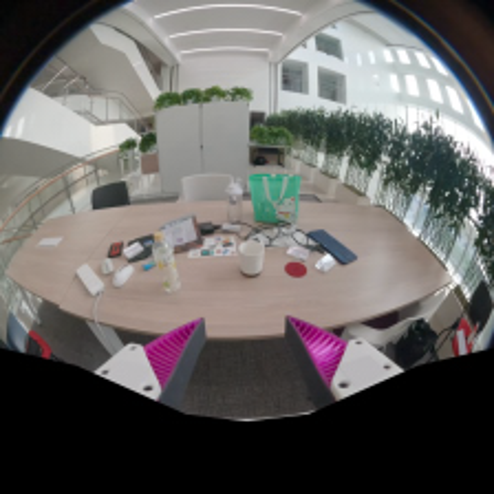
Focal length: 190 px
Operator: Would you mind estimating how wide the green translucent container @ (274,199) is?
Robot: roughly 23.3 cm
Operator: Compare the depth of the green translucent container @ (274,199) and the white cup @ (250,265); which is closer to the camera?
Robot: the white cup
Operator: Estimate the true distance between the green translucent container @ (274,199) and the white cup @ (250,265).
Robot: roughly 45.0 cm
